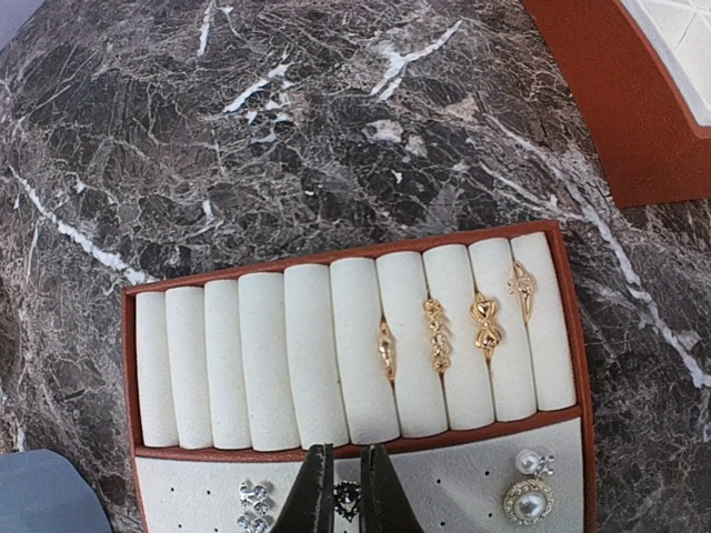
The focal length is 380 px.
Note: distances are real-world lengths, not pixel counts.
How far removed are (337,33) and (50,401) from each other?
241 mm

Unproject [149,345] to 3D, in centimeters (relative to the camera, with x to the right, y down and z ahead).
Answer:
(-7.0, 2.8, 12.2)

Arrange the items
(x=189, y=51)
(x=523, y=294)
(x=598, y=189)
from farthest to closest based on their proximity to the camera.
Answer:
(x=189, y=51) > (x=598, y=189) > (x=523, y=294)

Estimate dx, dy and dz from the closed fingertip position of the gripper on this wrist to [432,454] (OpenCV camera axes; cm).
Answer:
(2.5, 0.1, 0.4)

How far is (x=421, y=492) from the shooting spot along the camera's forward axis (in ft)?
0.313

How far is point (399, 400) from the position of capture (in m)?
0.105

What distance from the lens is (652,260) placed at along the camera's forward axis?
0.393ft

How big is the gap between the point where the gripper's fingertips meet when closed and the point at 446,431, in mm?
30

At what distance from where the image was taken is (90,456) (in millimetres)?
137

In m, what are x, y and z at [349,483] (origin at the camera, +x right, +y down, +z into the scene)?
(0.001, 0.059, 0.092)

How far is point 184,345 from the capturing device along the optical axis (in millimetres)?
119

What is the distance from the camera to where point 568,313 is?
102 mm

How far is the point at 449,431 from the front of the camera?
101mm

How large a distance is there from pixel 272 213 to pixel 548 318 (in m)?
0.108

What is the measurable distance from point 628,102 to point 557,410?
11.0cm

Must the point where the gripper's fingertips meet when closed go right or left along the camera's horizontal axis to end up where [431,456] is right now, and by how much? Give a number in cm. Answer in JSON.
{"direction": "right", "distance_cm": 2.4}

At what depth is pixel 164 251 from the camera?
0.155 m

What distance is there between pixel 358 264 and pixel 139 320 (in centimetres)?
8.2

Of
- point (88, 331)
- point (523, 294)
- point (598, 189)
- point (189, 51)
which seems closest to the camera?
point (523, 294)

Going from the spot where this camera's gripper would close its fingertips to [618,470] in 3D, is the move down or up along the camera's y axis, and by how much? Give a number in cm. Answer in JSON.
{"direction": "down", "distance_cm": 2.4}

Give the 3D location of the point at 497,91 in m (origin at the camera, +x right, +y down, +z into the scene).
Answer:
(0.068, -0.079, 0.149)

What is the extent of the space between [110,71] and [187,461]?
241 millimetres

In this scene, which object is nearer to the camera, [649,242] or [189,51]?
[649,242]

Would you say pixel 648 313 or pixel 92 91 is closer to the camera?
pixel 648 313

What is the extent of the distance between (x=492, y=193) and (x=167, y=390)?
0.139 m

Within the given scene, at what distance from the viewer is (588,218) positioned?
12.9cm

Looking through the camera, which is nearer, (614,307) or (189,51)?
(614,307)
